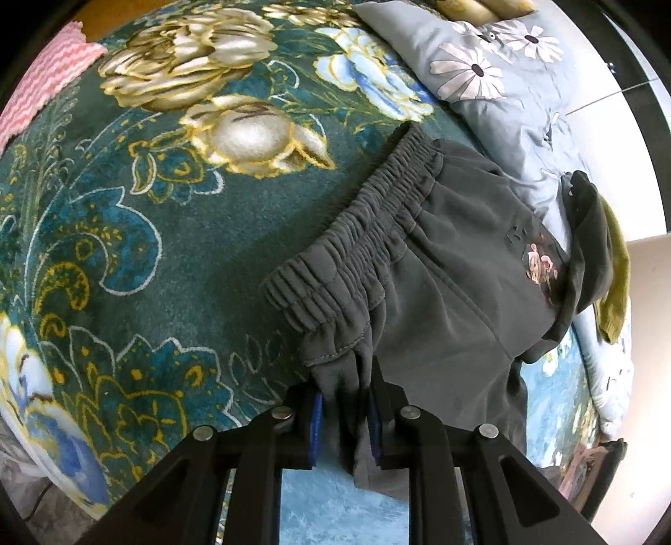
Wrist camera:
[request] From where this photo was taken, how far away is the spot at (513, 320)?
a: 19.2 inches b: 8.9 inches
[reply] b
[request] What depth does the camera see the spot at (483, 430) at?
a: 2.4 inches b: 1.2 inches c: 4.9 inches
[reply] a
[request] Which is further off, the spot at (477, 237) or the spot at (408, 355)?
a: the spot at (477, 237) b: the spot at (408, 355)
[reply] a
